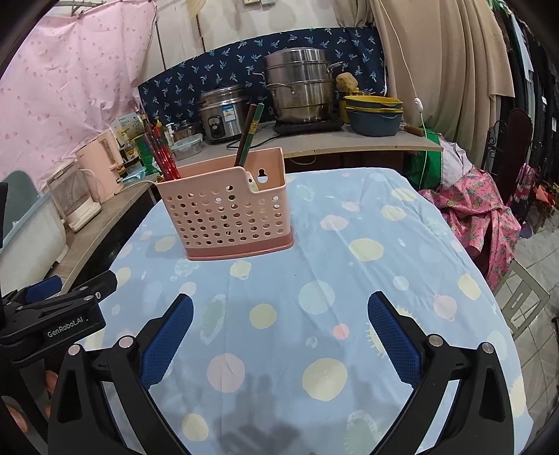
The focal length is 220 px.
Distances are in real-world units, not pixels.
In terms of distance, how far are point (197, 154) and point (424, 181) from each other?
994mm

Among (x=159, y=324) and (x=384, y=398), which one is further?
(x=384, y=398)

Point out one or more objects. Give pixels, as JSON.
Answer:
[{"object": "pink cloth", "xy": [482, 217]}]

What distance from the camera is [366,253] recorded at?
0.992ft

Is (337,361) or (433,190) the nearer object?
(337,361)

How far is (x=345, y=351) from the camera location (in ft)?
0.660

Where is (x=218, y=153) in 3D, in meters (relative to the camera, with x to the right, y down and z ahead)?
(-0.243, -0.317, 0.780)

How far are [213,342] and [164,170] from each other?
0.256 m

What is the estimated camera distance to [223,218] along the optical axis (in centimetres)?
30.2

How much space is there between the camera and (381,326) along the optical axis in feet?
0.278

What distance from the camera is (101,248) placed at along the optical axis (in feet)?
1.737

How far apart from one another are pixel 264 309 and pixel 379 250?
18.9 centimetres

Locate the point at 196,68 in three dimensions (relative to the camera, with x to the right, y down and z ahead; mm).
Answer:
(-467, -926, 872)

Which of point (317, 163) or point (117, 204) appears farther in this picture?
point (317, 163)

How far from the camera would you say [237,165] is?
26.0cm

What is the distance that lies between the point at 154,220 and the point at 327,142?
0.585 metres

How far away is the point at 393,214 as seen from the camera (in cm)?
36.8

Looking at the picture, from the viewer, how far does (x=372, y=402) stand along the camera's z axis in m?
0.151
